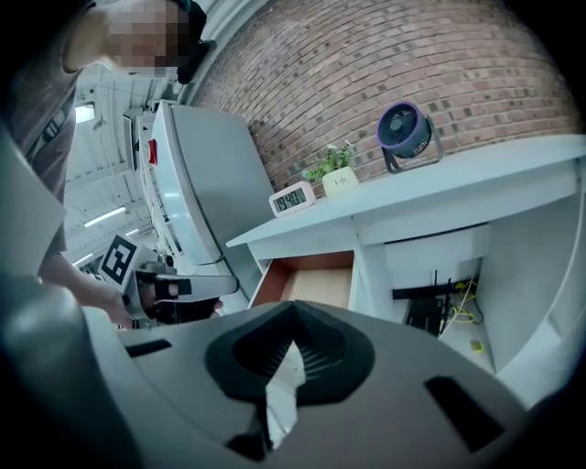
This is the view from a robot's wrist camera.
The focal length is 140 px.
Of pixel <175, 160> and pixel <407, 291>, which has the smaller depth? pixel <175, 160>
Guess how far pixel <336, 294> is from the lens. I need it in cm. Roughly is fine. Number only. 34
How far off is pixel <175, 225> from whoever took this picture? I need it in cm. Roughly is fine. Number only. 67
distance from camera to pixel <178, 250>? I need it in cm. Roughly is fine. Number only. 77
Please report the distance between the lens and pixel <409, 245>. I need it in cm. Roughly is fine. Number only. 53
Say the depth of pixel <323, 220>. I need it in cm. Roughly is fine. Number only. 18
